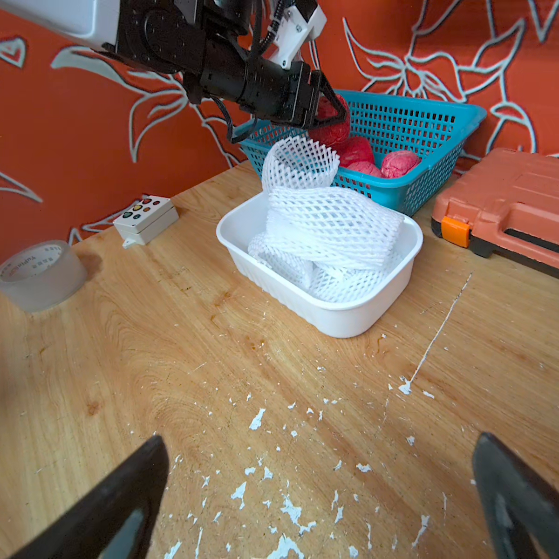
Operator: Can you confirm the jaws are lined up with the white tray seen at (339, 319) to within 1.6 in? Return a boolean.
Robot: False
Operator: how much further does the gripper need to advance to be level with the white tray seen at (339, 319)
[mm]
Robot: That'd be 193 mm.
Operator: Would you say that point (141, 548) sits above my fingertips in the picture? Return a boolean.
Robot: False.
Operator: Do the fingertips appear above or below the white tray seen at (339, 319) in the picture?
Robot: In the picture, the fingertips are below the white tray seen at (339, 319).
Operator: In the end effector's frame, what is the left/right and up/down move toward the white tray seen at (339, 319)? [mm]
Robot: Move 15 mm to the right and 87 mm down.
